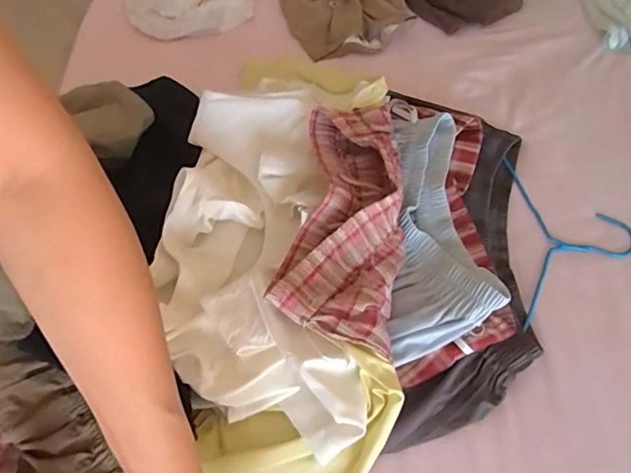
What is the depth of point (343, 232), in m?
0.512
